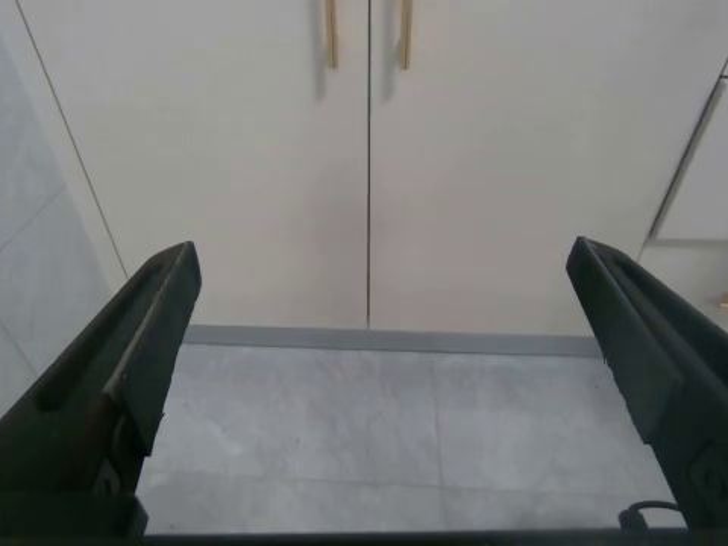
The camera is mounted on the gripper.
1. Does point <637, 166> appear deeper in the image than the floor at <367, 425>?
no
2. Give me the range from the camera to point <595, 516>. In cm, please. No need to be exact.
79 centimeters
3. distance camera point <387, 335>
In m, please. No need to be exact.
0.97 meters
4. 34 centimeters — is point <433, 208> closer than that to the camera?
no
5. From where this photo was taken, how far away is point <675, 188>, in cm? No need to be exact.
70 centimeters
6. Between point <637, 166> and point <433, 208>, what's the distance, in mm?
284 millimeters
